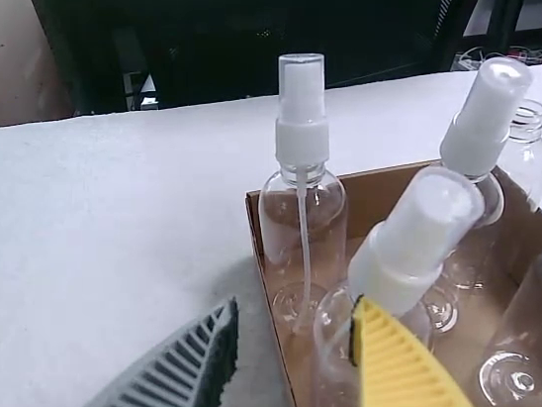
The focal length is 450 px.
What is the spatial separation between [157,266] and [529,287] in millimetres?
226

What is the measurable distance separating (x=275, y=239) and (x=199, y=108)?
0.300m

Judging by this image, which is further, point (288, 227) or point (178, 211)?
point (178, 211)

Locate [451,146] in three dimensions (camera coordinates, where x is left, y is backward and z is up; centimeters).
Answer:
(-7.2, -17.9, 2.3)

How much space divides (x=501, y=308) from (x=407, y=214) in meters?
0.186

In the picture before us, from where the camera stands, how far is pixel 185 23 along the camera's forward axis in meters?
0.600

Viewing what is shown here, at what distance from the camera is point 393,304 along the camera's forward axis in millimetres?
139

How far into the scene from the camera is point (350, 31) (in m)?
0.616

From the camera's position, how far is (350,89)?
499 millimetres

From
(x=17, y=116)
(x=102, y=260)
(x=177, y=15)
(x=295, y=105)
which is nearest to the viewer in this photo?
(x=295, y=105)

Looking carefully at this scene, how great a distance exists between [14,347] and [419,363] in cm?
25.9

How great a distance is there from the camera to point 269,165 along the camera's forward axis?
39.6 centimetres

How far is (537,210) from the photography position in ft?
0.810

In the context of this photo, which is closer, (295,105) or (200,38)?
(295,105)

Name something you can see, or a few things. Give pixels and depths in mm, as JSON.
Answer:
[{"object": "capped bottle", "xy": [410, 245], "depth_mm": 122}]

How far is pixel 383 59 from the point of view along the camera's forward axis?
65.9 cm

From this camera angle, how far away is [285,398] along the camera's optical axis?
0.765 ft

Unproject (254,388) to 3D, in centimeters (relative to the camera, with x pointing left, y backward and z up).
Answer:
(0.9, -23.9, -10.0)
